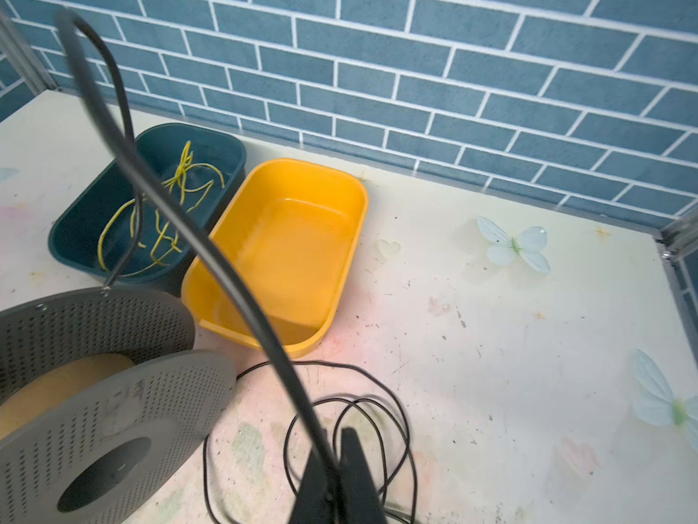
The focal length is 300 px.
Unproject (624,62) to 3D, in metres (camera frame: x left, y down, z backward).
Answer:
(-0.316, -0.215, -0.372)

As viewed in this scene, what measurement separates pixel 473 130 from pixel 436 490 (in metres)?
0.447

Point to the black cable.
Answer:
[222,271]

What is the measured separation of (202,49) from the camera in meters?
0.479

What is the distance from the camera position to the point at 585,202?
51.8 cm

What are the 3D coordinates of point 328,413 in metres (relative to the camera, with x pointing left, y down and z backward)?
(0.022, 0.151, -0.312)

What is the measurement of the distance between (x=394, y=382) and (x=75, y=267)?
36.7cm

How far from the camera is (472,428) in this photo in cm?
31.8

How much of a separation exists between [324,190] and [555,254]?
34.6 centimetres

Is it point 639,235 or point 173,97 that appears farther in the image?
point 173,97

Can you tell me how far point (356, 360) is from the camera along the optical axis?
0.344 meters

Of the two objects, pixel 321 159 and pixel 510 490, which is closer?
pixel 510 490

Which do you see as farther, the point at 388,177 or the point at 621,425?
the point at 388,177

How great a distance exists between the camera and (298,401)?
0.221ft

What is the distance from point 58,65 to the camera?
1.888 ft

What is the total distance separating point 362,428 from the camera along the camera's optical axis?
1.008 ft

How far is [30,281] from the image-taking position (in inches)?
14.10

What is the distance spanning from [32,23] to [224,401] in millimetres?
731
